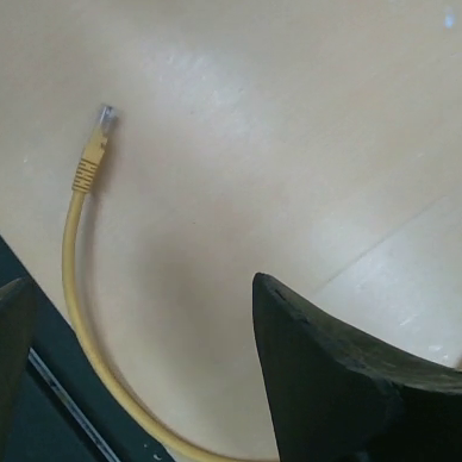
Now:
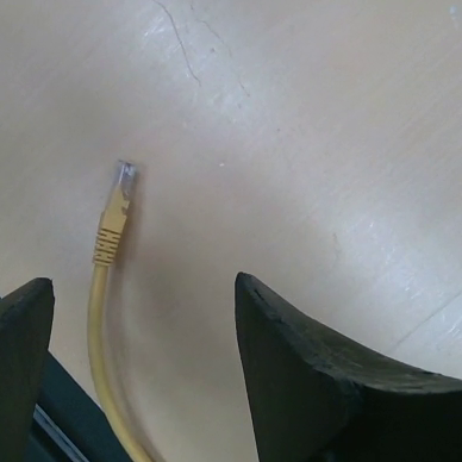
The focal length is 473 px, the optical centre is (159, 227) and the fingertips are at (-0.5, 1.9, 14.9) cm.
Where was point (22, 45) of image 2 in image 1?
[22, 2]
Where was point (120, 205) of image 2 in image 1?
[100, 141]
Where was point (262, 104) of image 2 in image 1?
[228, 66]
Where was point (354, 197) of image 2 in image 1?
[300, 150]
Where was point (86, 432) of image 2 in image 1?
[55, 350]
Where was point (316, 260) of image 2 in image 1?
[264, 203]
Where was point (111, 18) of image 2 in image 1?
out of view
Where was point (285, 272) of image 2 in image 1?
[237, 211]
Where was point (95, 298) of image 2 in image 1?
[71, 221]
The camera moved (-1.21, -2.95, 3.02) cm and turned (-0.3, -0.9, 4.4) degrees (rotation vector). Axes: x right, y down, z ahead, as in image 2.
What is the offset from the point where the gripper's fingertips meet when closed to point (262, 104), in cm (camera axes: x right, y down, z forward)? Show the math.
Same point in image 1: (228, 66)
Lens distortion: small
Without the rotation = (228, 66) rotated by (0.3, 0.9, -4.4) degrees = (223, 58)
Disparity in y = 58 − 104 = -46 px
Pixels from centre = 58 − 227 = -169 px
Depth = (focal length × move down − pixels from centre × move ahead) ÷ disparity = (473 × (-2.95) − (-169) × 3.02) ÷ (-46) = (-1395.35 − (-510.38)) ÷ (-46) = -884.97 ÷ (-46) = 19.2 cm
Right of the camera = (x − centre x) × depth ÷ focal length = (262 − 159) × 19.2 ÷ 473 = 4.2 cm
Down from the camera = (y − centre y) × depth ÷ focal length = (104 − 227) × 19.2 ÷ 473 = -5.0 cm
From the fingertips = (right, down, depth) − fingertips = (4.2, -5.0, 19.2) − (-0.5, 1.9, 14.9) = (4.7, -6.9, 4.3) cm
Between the fingers? no
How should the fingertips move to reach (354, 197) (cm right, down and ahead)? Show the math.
Same point in image 1: (300, 150)
Lens distortion: small
Without the rotation = (300, 150) rotated by (0.3, 0.9, -4.4) degrees = (302, 136)
Disparity in y = 136 − 197 = -61 px
Pixels from centre = 136 − 227 = -91 px
Depth = (focal length × move down − pixels from centre × move ahead) ÷ disparity = (473 × (-2.95) − (-91) × 3.02) ÷ (-61) = (-1395.35 − (-274.82)) ÷ (-61) = -1120.53 ÷ (-61) = 18.4 cm
Right of the camera = (x − centre x) × depth ÷ focal length = (354 − 159) × 18.4 ÷ 473 = 7.6 cm
Down from the camera = (y − centre y) × depth ÷ focal length = (197 − 227) × 18.4 ÷ 473 = -1.2 cm
From the fingertips = (right, down, depth) − fingertips = (7.6, -1.2, 18.4) − (-0.5, 1.9, 14.9) = (8.1, -3.1, 3.5) cm
Between the fingers? no
